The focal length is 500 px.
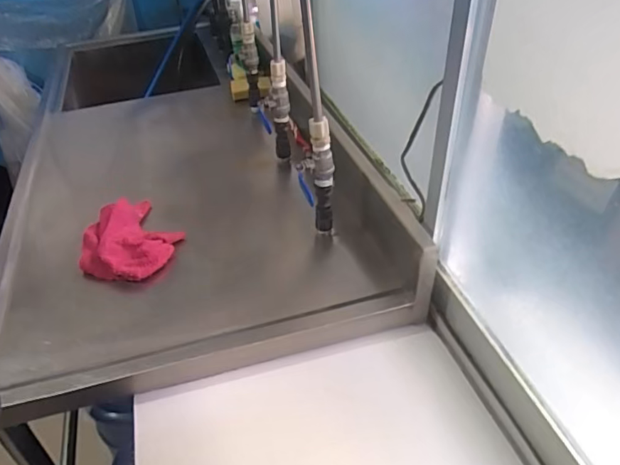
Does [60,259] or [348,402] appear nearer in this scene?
[348,402]

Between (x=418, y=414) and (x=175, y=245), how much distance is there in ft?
1.458

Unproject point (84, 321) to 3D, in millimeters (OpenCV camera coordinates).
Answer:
(-329, 130, 710)

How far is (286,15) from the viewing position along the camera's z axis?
1246 mm

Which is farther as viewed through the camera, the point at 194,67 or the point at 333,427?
the point at 194,67

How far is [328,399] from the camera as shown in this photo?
2.084 ft

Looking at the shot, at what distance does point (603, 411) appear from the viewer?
0.505 m

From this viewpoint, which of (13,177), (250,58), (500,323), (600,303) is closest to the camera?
(600,303)

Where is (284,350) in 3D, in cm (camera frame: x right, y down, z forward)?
(-3.6, 15.9, 67.5)

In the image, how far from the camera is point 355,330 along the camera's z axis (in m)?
0.696

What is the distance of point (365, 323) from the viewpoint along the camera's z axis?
2.270ft

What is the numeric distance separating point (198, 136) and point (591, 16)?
978mm

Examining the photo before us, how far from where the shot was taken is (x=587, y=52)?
1.325 feet

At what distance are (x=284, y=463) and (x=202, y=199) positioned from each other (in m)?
0.544

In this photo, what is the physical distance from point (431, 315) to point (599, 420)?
0.825 ft

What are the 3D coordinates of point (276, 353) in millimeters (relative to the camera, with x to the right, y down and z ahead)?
(-45, 162, 673)

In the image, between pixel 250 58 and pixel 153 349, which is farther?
pixel 250 58

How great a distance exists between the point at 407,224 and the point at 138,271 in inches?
15.83

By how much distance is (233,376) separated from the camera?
65.9 centimetres

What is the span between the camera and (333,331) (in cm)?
68.3

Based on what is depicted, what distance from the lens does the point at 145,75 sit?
1.743m

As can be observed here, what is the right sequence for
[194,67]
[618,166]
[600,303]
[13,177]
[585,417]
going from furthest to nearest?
[13,177] → [194,67] → [585,417] → [600,303] → [618,166]

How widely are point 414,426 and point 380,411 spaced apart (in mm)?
43
